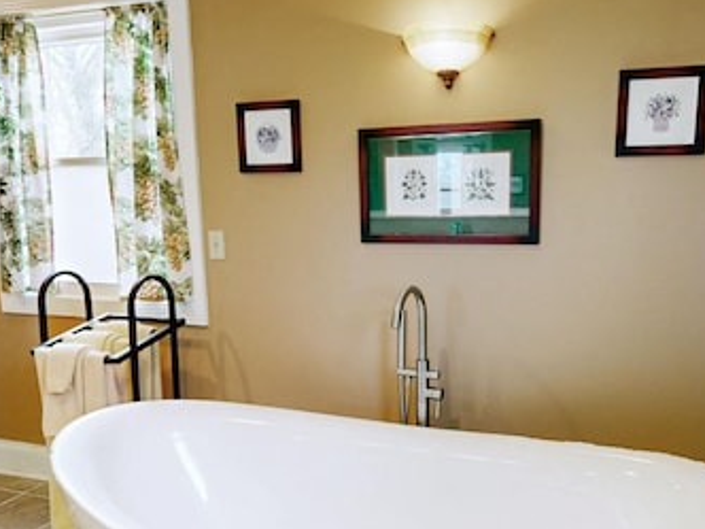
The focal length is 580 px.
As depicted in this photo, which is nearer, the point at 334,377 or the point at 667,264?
the point at 667,264

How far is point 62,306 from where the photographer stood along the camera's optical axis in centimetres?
281

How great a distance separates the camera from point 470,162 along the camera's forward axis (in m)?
2.01

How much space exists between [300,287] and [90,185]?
112 centimetres

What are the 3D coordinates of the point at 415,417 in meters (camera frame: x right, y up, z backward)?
(0.24, -0.58, -2.14)

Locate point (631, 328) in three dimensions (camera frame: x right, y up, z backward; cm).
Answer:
(95, -22, -184)

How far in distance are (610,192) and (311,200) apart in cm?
110

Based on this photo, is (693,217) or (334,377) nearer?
(693,217)

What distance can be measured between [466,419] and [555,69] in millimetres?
1266

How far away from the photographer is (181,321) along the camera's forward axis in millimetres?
2474

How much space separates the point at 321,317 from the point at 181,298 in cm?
64

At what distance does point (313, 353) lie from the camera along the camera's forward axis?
2331mm

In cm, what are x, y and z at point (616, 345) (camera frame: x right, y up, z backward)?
(91, -28, -187)

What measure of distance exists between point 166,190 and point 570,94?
5.28 ft

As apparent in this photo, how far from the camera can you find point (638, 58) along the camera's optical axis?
1787 mm

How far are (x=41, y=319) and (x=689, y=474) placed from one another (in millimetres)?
2446

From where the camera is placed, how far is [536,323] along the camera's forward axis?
1969 mm

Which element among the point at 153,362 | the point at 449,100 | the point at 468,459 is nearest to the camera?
the point at 468,459

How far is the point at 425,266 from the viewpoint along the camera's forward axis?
2124 millimetres

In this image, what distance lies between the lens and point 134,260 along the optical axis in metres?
2.58

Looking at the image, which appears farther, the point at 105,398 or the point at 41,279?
the point at 41,279

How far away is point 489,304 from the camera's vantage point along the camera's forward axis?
2036mm

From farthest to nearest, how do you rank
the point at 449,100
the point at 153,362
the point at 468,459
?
the point at 153,362
the point at 449,100
the point at 468,459
